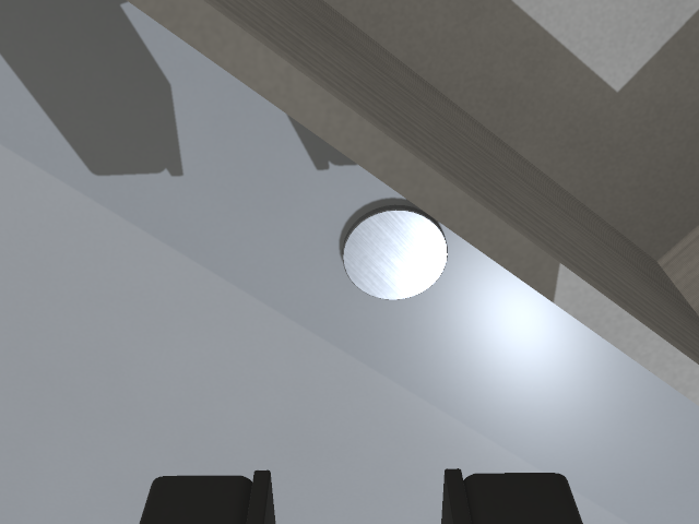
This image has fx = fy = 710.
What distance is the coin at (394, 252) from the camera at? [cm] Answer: around 13.2 centimetres
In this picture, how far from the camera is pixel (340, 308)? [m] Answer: around 0.140 metres
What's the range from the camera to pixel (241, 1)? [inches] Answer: around 3.0 inches
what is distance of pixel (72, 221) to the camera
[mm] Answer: around 129 millimetres
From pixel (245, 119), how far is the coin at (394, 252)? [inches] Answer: around 1.4 inches
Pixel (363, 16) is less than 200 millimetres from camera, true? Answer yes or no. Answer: yes
